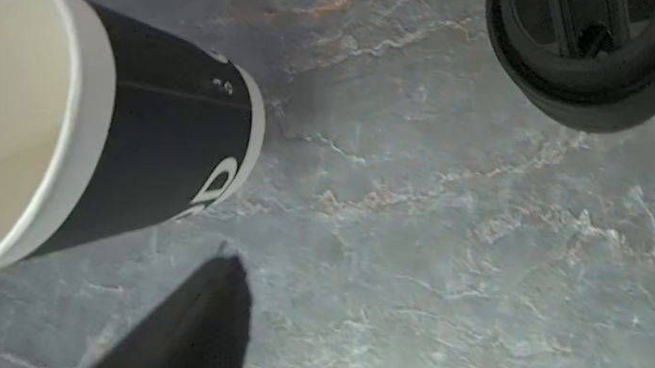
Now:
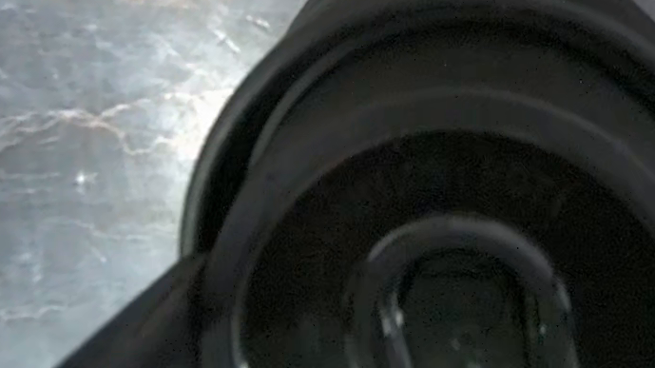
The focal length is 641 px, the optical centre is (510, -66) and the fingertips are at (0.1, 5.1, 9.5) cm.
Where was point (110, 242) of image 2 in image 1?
[455, 81]
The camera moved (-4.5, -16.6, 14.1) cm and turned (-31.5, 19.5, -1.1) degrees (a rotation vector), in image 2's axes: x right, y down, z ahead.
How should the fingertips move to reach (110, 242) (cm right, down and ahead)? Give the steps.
Same point in image 1: (455, 81)
Lens distortion: small
Corrected for the turn = (455, 81) rotated by (31.5, -19.5, 1.1) degrees = (208, -292)
Disparity in y = -292 - 242 = -534 px
Pixels from centre = -292 - (-66) = -226 px
Depth = (focal length * move down - pixels from centre * move ahead) / disparity = (641 * (-16.6) - (-226) * 14.1) / (-534) = (-10640.6 - (-3186.6)) / (-534) = -7454 / (-534) = 14.0 cm
Right of the camera ~ -8.8 cm
Down from the camera ~ 6.2 cm
From the fingertips = (right, down, depth) - fingertips = (-8.8, 6.2, 14.0) - (0.1, 5.1, 9.5) = (-8.9, 1.1, 4.5) cm
Is that point where the fingertips would close? no
